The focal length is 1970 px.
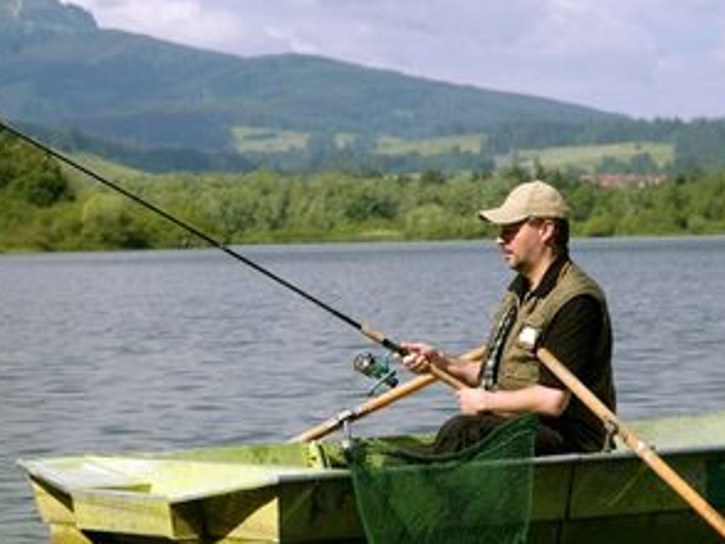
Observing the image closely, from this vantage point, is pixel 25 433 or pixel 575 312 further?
pixel 25 433

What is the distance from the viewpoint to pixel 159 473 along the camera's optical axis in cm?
1254

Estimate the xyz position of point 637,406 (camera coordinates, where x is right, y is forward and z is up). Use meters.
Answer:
(3.23, 23.12, -1.59)

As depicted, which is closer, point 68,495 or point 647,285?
point 68,495

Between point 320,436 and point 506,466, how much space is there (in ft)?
7.77

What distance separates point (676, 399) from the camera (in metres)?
23.8

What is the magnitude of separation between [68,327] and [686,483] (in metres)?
32.5

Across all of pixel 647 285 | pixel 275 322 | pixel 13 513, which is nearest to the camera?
pixel 13 513

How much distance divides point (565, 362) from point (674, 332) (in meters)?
26.5

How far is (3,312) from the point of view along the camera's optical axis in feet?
168

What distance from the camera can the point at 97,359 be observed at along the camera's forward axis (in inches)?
1279

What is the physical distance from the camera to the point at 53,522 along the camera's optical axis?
12042mm

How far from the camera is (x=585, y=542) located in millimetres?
11846

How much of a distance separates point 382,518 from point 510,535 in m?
0.90

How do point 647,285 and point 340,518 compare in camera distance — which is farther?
point 647,285

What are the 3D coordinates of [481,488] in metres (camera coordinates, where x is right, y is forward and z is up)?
(0.67, 11.09, -1.22)

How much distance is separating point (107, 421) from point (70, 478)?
392 inches

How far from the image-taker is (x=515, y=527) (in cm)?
1132

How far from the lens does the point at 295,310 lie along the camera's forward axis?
5113 cm

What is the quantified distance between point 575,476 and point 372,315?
124 feet

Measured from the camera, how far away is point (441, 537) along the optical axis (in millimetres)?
11106

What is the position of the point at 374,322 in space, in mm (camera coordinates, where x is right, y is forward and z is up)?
(288, 45812, -1179)

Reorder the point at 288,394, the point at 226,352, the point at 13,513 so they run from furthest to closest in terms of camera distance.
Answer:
the point at 226,352, the point at 288,394, the point at 13,513
